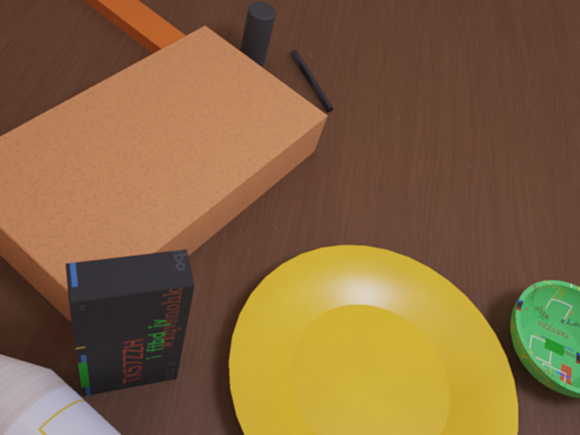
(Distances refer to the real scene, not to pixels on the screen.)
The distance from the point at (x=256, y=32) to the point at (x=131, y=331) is 0.303 metres.
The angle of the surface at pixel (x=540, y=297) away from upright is 27 deg.
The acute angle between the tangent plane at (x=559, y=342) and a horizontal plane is 0 deg.
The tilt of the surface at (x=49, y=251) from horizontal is 0 deg.
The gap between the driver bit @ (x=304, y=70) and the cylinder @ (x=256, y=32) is 0.027 metres.
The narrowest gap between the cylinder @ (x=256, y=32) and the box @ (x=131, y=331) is 0.271 metres.
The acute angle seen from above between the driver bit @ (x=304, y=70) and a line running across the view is 65 deg.
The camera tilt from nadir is 38 deg.
